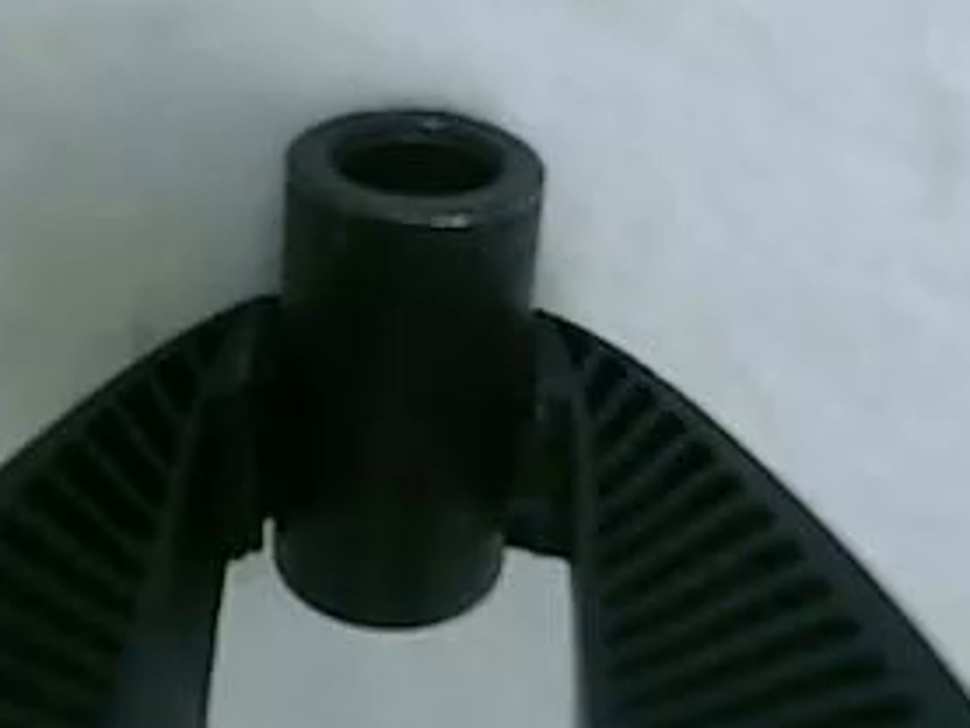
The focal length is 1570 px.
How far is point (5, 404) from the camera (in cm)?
15.9
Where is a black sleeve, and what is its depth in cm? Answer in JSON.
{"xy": [407, 243], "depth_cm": 12.3}
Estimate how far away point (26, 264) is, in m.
0.153
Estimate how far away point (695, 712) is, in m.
0.088
